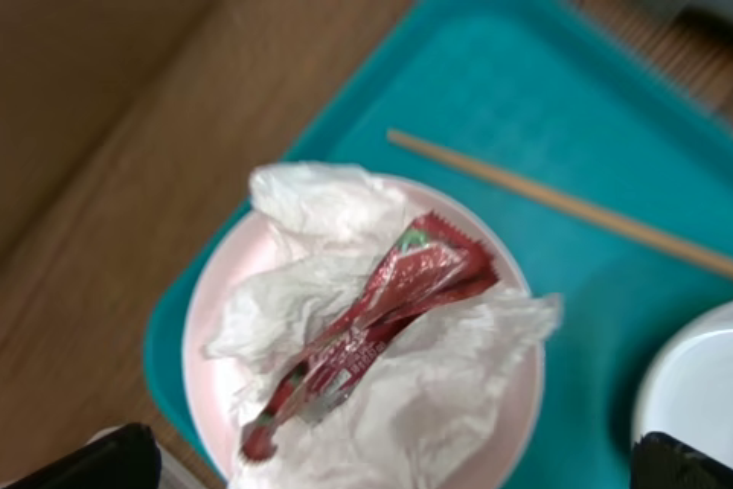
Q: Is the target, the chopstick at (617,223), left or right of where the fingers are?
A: right
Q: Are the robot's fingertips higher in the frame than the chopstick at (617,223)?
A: no
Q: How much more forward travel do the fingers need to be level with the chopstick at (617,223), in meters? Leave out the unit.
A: 0.163
